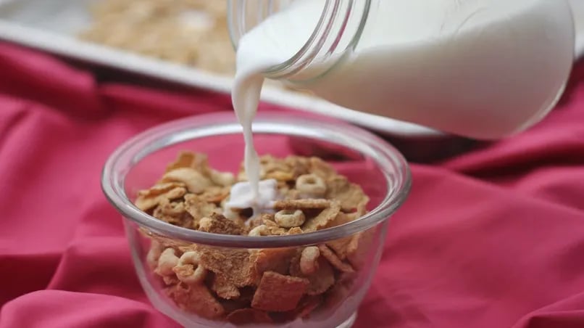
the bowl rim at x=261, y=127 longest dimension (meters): 0.115
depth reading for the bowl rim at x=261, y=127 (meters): 0.480
